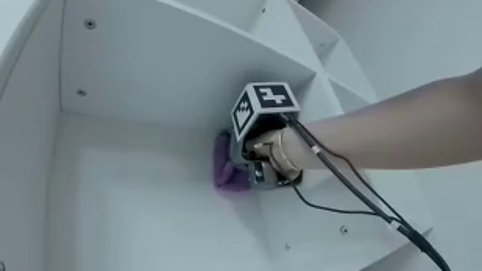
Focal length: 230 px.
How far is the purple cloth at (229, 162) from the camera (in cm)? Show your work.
Actual size ≈ 12.3 cm
Edge pixels: (227, 132), (232, 190)
Apparent size = √((232 − 227)² + (190 − 132)²) = 58 px
Depth = focal length × actual size ÷ apparent size = 230 × 12.3 ÷ 58 = 48.8 cm
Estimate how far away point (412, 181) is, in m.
0.529
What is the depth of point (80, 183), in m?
0.310
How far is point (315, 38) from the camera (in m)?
0.684
